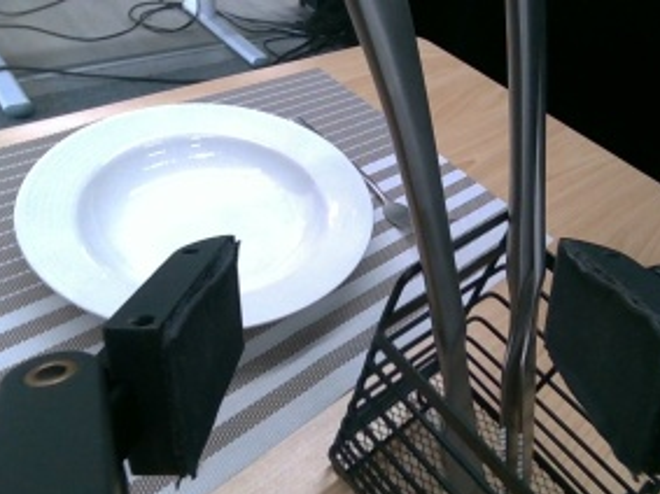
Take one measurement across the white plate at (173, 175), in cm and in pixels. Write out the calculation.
Real span ~ 20.6 cm
Edges: (17, 201), (371, 224)
Span in the image = sqrt((371 - 17)**2 + (224 - 201)**2) = 355 px
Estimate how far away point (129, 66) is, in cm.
160.3
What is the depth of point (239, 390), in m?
0.271
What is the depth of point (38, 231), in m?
0.275
